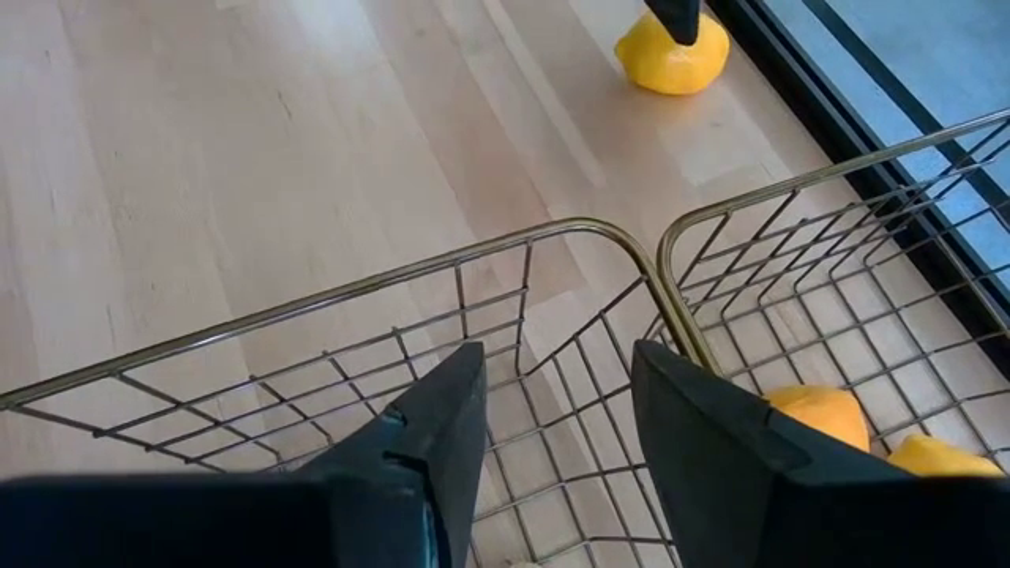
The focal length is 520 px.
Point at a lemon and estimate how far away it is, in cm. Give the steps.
Location: (671, 68)
Opposite edges: (614, 50), (726, 56)
Size in pixels = √((726 − 614)² + (56 − 50)²) = 112 px
Physical size ≈ 7.4 cm
Depth = focal length × physical size ÷ size in pixels = 520 × 7.4 ÷ 112 = 34.4 cm
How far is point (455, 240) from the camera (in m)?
0.308
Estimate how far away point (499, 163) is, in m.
0.328
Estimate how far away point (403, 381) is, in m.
0.276
